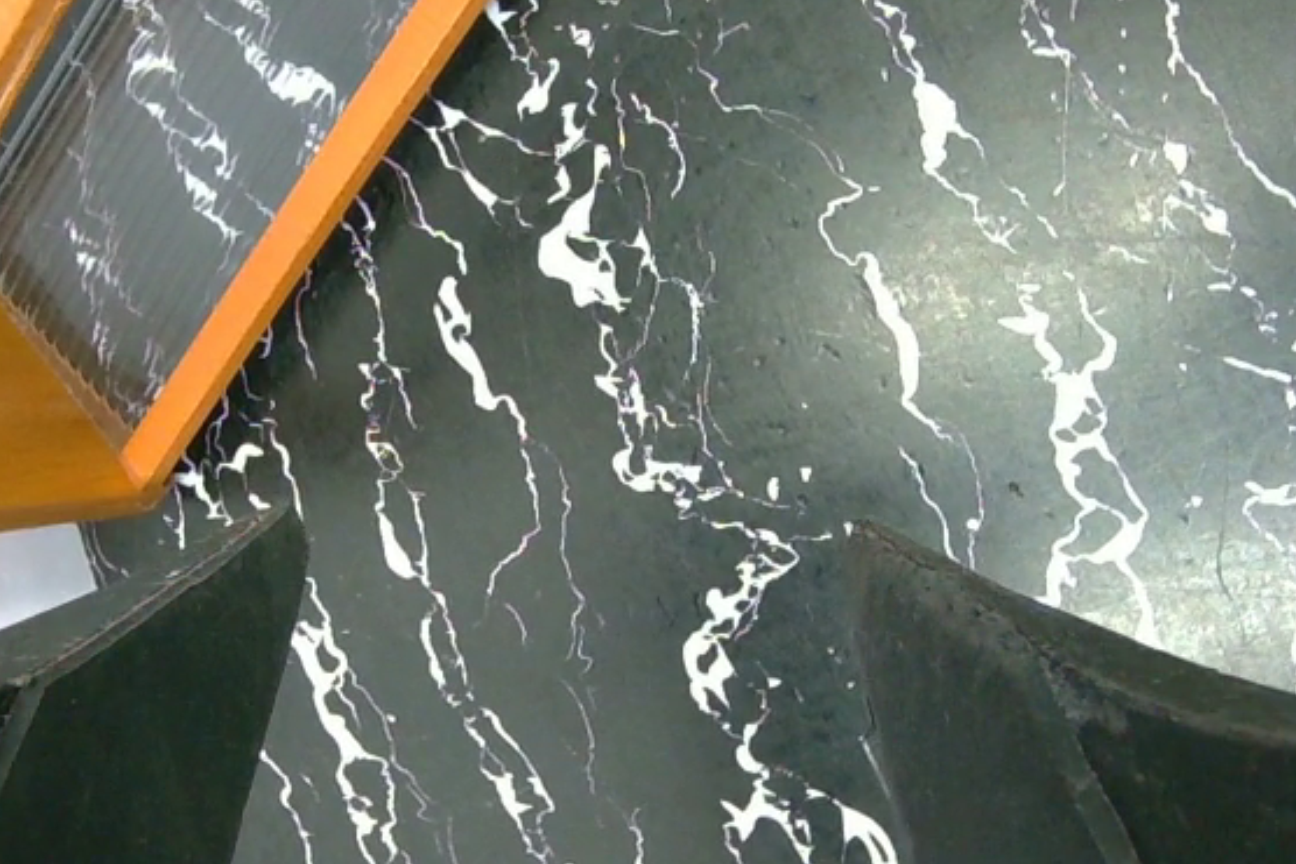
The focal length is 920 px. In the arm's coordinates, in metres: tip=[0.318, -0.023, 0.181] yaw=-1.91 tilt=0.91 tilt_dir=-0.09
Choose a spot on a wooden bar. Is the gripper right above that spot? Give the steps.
Wooden bar: pixel (420, 29)
Spot straight below the gripper: (726, 472)
Offset right in the picture: about -0.105 m
Offset up in the picture: about 0.155 m
Picture right, in the arm's axes = (cos(yaw), sin(yaw)) = (cos(-1.91), sin(-1.91)) = (-0.333, -0.943)
Picture up, in the arm's axes = (-sin(yaw), cos(yaw)) = (0.943, -0.333)
Move = offset right * picture right + offset up * picture up = -0.105 * (-0.333, -0.943) + 0.155 * (0.943, -0.333) = (0.181, 0.047) m
Goal = tip + move = (0.318, -0.023) + (0.181, 0.047) = (0.499, 0.024) m
Length of the move = sqrt(0.181^2 + 0.047^2) = 0.187 m
Lined up (within 0.02 m)? 0.187 >= 0.02, so no
